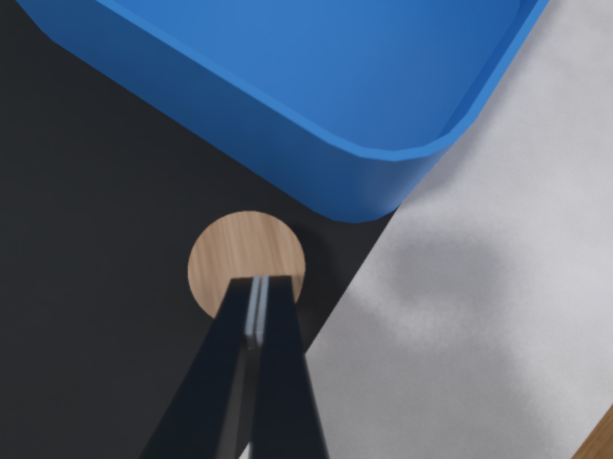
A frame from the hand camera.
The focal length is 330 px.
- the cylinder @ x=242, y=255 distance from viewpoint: 0.110 m
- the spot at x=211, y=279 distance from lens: 0.107 m
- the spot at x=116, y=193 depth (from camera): 0.152 m
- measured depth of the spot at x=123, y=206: 0.150 m
